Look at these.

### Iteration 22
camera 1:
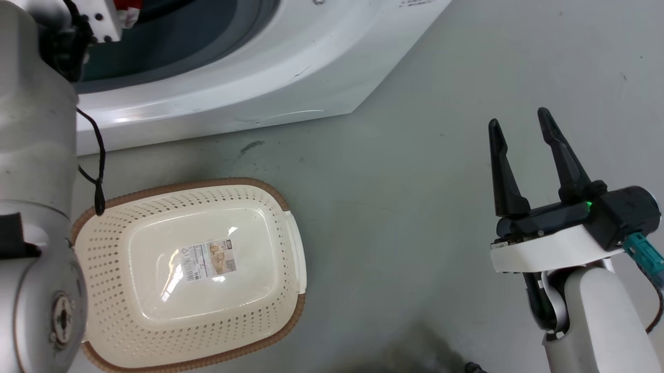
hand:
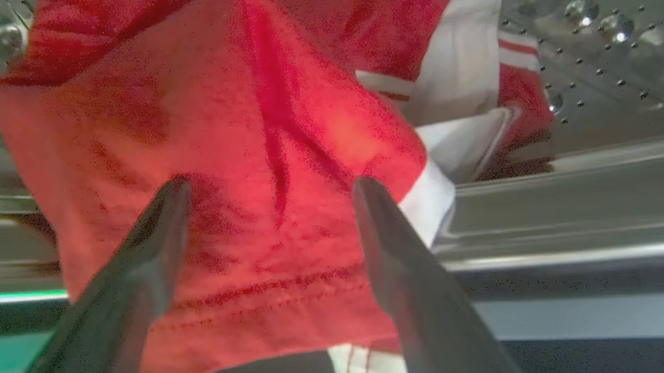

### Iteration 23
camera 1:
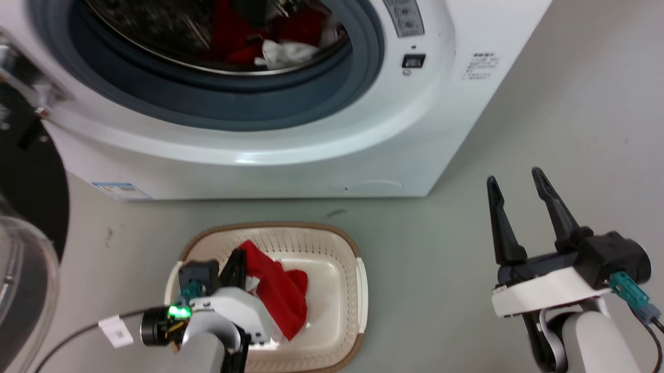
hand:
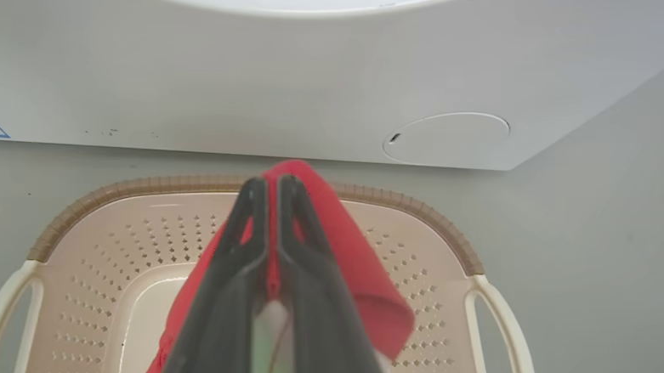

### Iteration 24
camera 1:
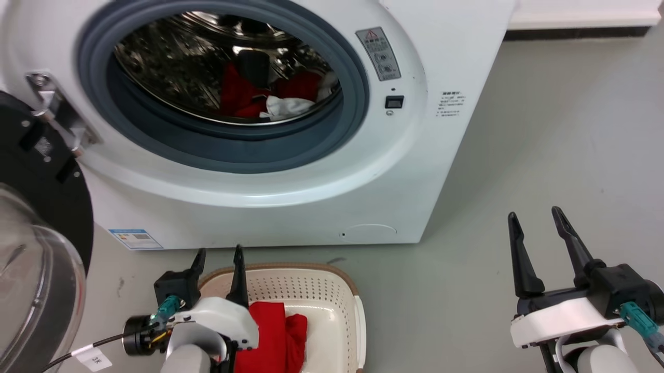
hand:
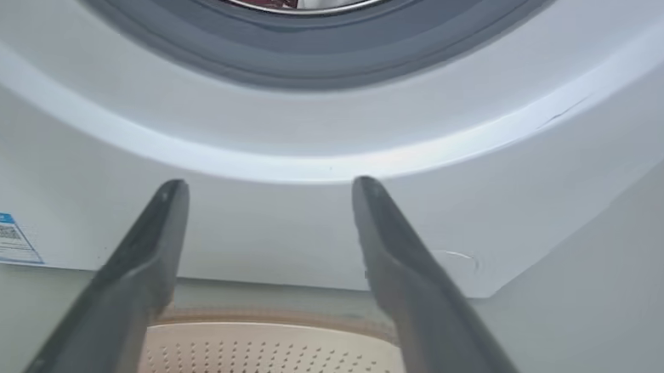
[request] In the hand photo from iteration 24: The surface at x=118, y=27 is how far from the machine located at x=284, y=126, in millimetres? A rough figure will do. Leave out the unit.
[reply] 132
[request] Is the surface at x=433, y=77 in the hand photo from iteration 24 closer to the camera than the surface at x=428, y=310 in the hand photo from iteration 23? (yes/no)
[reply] Yes.
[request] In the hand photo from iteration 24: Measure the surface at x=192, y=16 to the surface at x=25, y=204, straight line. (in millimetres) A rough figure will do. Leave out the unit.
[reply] 240
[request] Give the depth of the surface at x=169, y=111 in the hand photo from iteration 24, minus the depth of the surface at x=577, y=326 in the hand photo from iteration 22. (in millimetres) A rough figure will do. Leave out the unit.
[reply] 177
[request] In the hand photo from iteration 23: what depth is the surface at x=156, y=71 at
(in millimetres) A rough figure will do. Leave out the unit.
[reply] 291
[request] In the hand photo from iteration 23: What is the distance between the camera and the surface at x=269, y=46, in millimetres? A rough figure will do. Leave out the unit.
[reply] 275
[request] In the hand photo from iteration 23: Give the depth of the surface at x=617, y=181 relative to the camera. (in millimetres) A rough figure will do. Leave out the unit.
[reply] 556
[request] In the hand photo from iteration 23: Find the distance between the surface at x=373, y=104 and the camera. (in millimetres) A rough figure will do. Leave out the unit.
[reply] 347
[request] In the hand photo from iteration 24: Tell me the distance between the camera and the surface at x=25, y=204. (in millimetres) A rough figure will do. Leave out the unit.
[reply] 344
